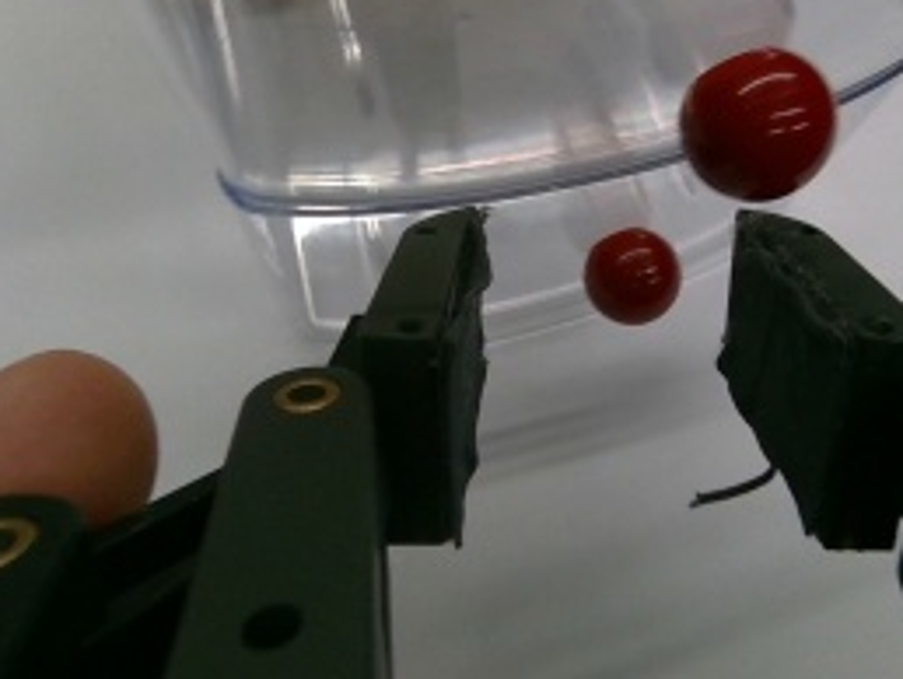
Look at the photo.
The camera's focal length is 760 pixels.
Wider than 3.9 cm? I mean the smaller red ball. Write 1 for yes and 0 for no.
0

